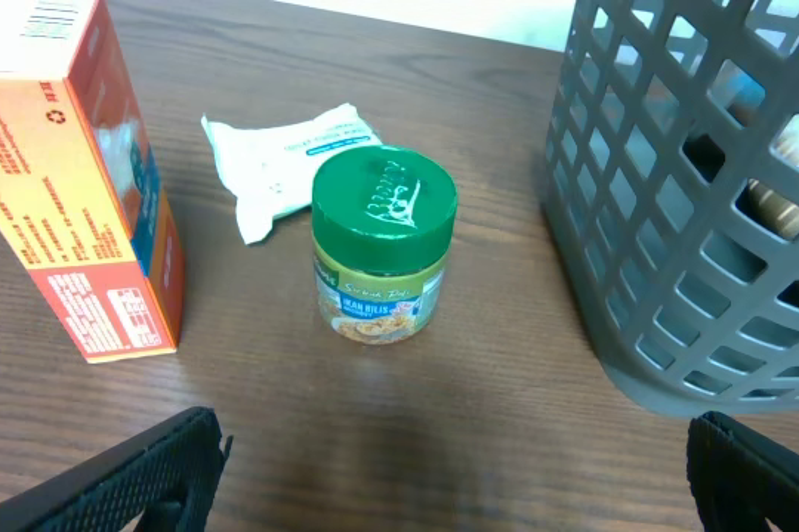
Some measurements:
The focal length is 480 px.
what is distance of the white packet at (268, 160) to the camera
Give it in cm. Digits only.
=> 28.8
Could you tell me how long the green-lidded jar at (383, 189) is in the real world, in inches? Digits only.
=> 3.9
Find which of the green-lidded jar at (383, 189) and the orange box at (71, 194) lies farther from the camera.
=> green-lidded jar
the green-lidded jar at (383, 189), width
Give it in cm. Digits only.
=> 6.1
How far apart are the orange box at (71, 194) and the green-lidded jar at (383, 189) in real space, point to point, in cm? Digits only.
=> 11.2
